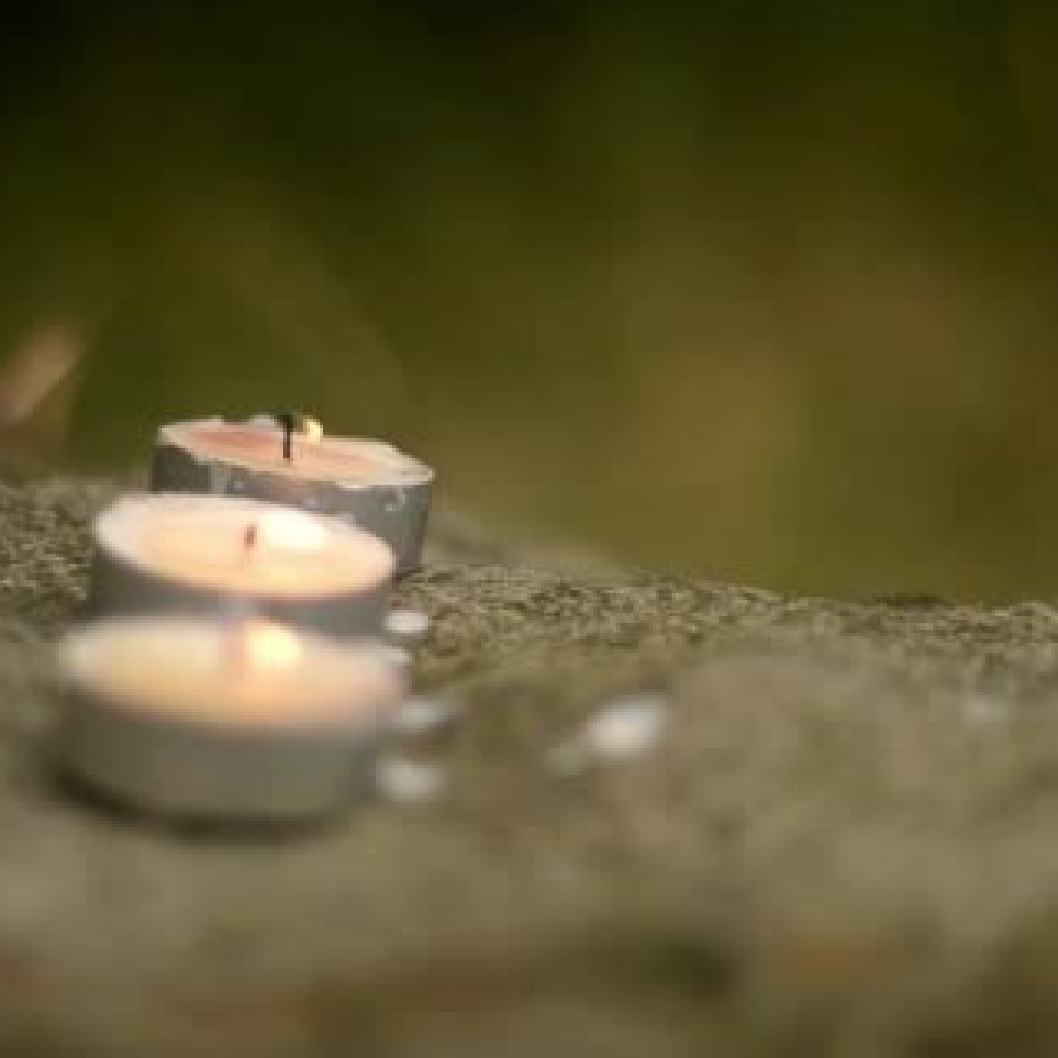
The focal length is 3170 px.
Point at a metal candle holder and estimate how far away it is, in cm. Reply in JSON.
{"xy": [212, 749], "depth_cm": 34.2}
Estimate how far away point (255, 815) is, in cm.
34.5
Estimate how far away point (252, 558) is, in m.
0.40
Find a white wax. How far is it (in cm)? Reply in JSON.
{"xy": [232, 674], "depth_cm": 36.2}
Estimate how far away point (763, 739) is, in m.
0.36
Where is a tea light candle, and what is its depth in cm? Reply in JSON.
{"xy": [222, 716], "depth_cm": 34.4}
